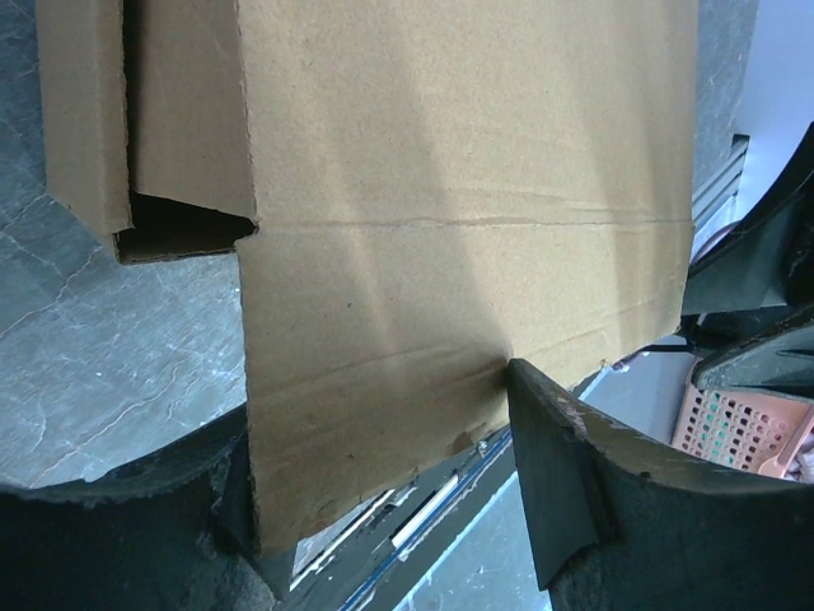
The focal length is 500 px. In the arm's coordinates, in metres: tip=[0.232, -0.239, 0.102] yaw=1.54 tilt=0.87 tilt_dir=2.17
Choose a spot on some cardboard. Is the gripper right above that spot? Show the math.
Cardboard: pixel (459, 177)
Going straight down, the gripper lands at: (406, 368)
Gap right in the picture ≈ 0.000 m
Gap up in the picture ≈ 0.058 m
Picture right, in the arm's axes = (cos(yaw), sin(yaw)) = (cos(1.54), sin(1.54)) = (0.031, 1.000)
Picture up, in the arm's axes = (-sin(yaw), cos(yaw)) = (-1.000, 0.031)
Move = gap right × picture right + gap up × picture up = 0.000 × (0.031, 1.000) + 0.058 × (-1.000, 0.031) = (-0.058, 0.002) m
Target = tip + move = (0.232, -0.239) + (-0.058, 0.002) = (0.174, -0.237) m
Length of the move = √((-0.058)² + 0.002²) = 0.058 m
Lined up (within 0.02 m)? 0.058 ≥ 0.02, so no
